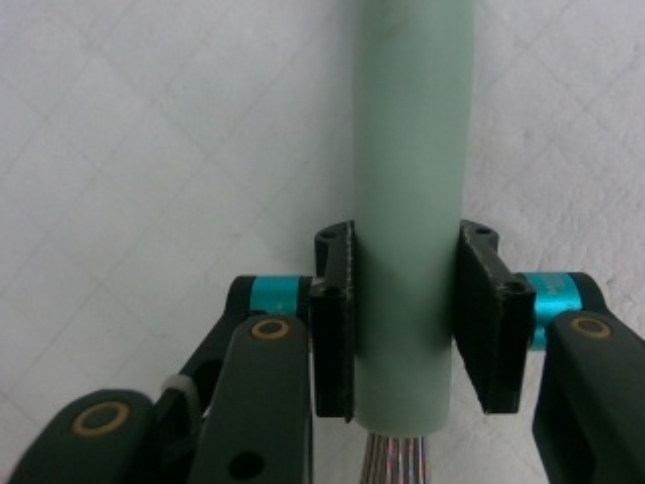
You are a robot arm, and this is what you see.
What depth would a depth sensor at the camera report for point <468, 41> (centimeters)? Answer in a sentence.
Its depth is about 7.8 centimetres.
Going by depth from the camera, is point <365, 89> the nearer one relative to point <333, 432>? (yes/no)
yes
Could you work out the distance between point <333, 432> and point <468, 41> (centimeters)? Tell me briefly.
Roughly 10.0 centimetres in a straight line.
